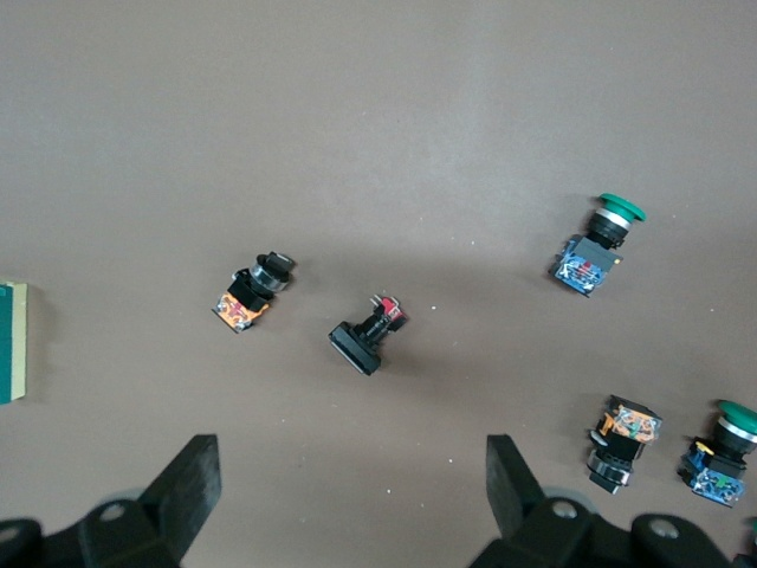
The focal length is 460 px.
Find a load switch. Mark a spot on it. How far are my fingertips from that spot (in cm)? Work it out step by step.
Where the fingertips would meet: pixel (351, 452), depth ≈ 16.4 cm
Load switch: pixel (11, 343), depth ≈ 45.0 cm
Forward = object depth − fingertip depth = 45.0 − 16.4 = 28.6 cm
Right of the fingertips ≈ -35.7 cm
Down from the fingertips ≈ -0.2 cm
Total distance = √(forward² + right² + down²) = √(28.6² + (-35.7)² + (-0.2)²) = 45.7 cm
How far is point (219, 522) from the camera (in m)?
0.467
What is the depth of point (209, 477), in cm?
14.6
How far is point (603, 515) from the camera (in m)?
0.412
